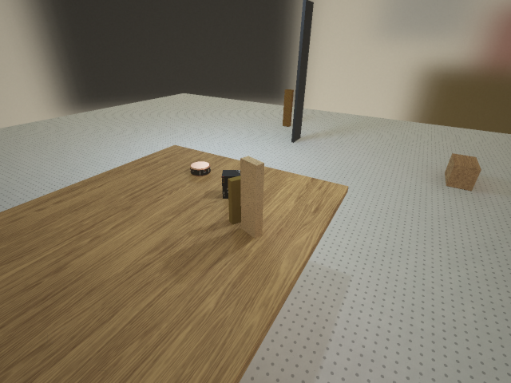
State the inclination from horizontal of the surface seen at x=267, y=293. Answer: 0°.
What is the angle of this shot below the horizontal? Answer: 29°.
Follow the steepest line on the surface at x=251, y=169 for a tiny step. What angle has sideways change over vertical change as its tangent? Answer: 0°.
